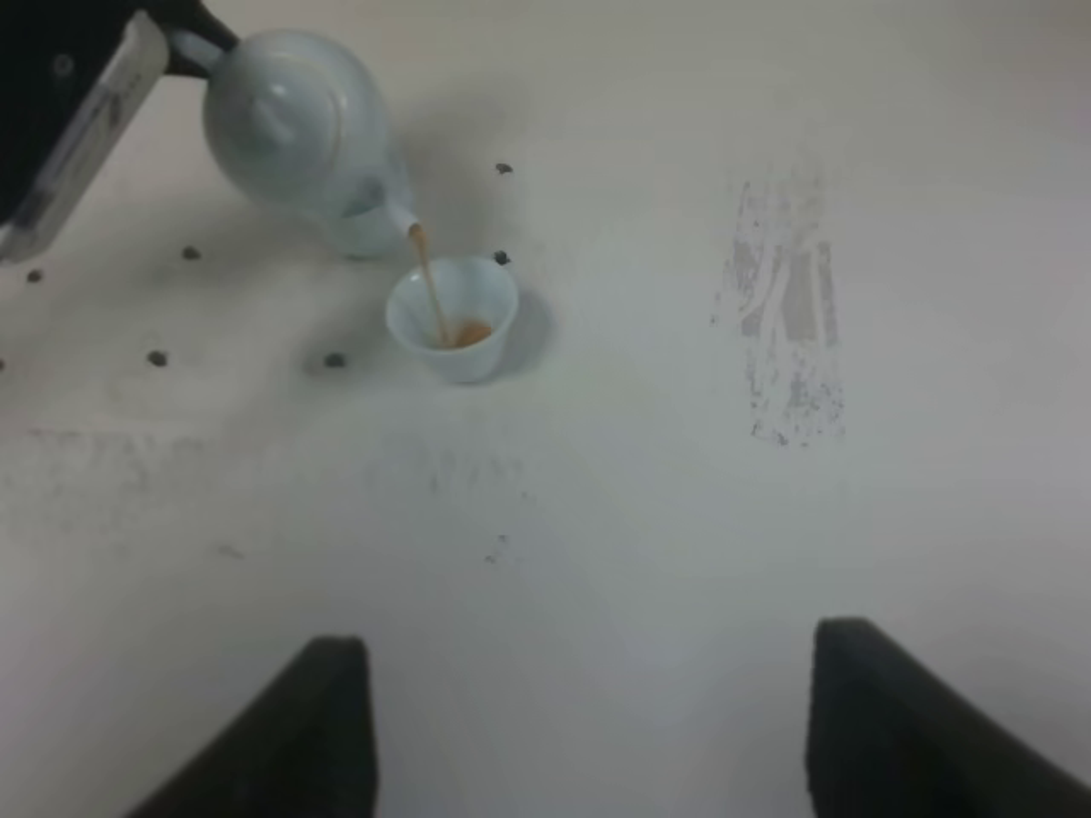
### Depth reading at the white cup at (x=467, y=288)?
46.9 cm

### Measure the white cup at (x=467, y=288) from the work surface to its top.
4.2 cm

